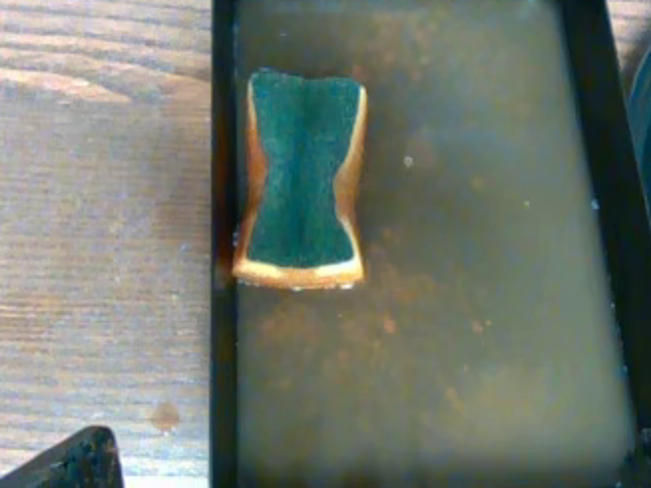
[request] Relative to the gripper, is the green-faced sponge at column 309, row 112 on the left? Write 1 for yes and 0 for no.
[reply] 1
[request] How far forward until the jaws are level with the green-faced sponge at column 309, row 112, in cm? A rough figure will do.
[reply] 20 cm
